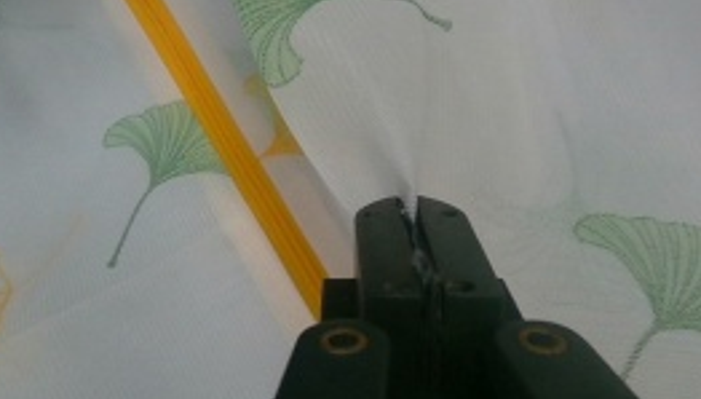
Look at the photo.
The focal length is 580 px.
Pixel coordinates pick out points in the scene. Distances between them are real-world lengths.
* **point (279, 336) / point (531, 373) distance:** 4.0in
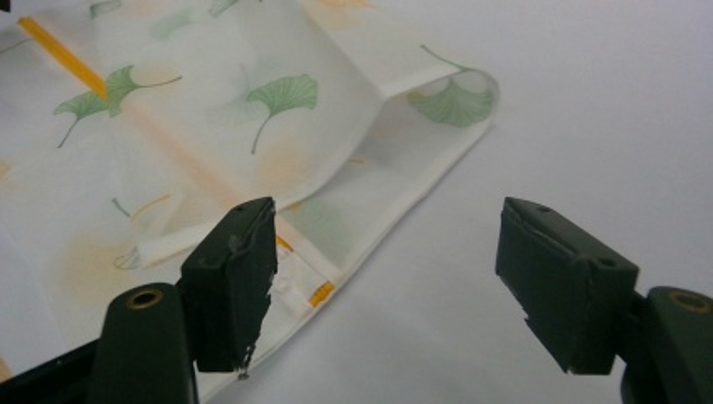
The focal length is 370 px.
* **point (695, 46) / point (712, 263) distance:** 6.9in
